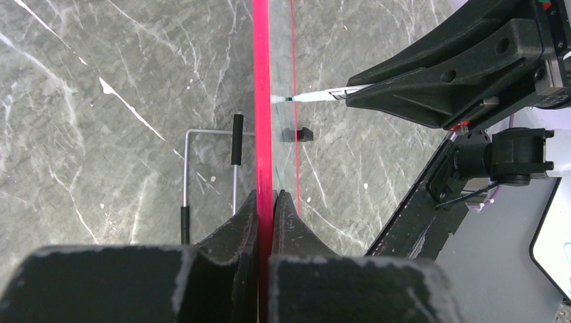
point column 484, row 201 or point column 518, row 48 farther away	point column 484, row 201
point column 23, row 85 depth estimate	30 cm
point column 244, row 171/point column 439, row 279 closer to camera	point column 439, row 279
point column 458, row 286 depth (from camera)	54 cm
